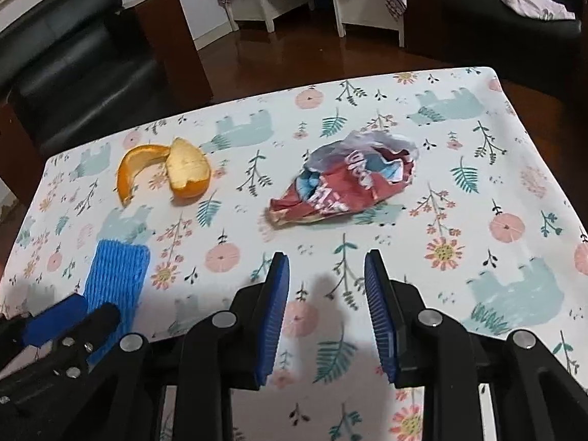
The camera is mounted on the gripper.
Is it true that the peels is anywhere but the right half of the image?
(1) no
(2) yes
(2) yes
A mislabeled point sits on the peels although it was supposed to mark the wrapper. Is the mistake an offset to the right or left?
(1) left
(2) right
(1) left
